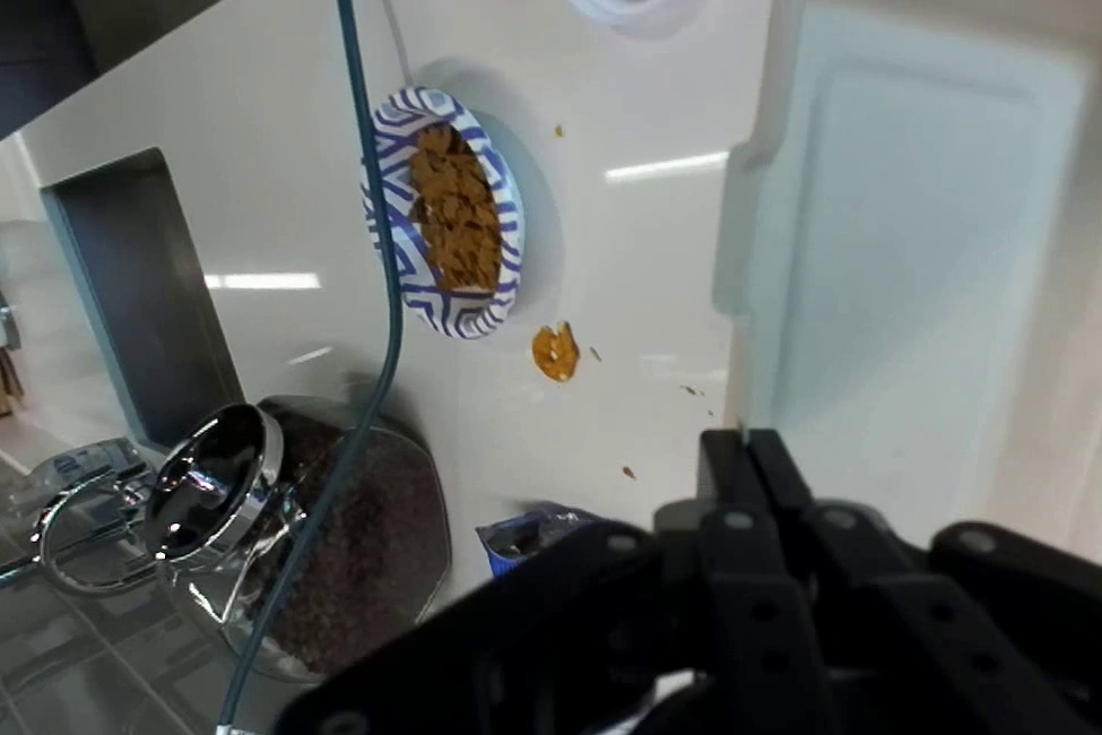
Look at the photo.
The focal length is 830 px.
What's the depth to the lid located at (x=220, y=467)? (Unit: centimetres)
61.9
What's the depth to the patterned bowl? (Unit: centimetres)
53.5
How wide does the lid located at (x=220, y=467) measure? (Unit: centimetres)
12.6
